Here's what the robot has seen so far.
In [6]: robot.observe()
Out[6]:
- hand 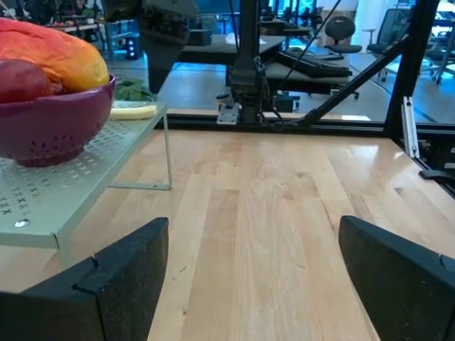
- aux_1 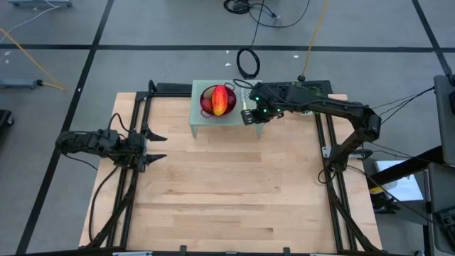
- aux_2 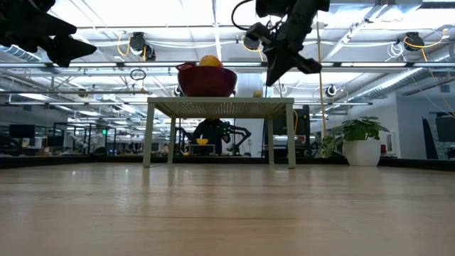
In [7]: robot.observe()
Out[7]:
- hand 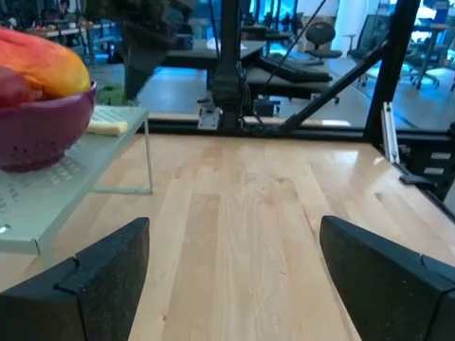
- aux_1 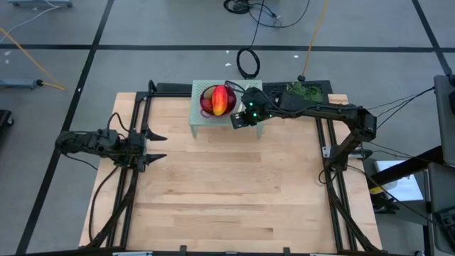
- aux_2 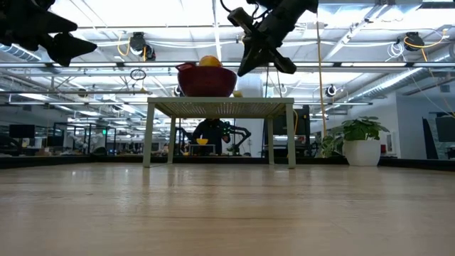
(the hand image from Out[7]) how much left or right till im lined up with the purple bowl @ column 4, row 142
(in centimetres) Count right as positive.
-16.3
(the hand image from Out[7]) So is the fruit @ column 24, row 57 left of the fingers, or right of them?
left
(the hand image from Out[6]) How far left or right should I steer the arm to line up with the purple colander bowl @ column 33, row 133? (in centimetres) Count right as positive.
-15.7
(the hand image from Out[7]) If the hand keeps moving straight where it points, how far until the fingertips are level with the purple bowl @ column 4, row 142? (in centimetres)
12.8
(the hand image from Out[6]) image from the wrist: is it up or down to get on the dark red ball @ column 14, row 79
up
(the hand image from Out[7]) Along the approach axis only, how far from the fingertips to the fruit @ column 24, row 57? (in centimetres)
16.5
